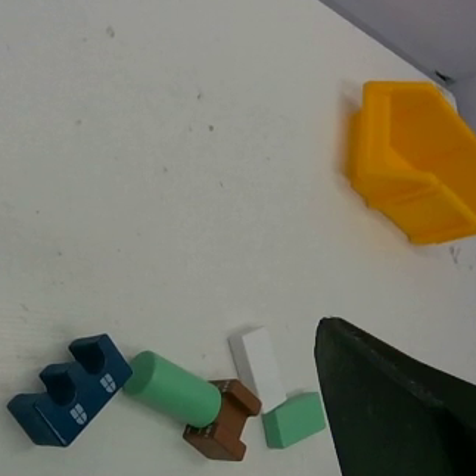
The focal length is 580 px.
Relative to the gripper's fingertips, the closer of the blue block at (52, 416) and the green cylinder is the blue block.
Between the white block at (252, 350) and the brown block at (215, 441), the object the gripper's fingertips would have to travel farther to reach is the white block.
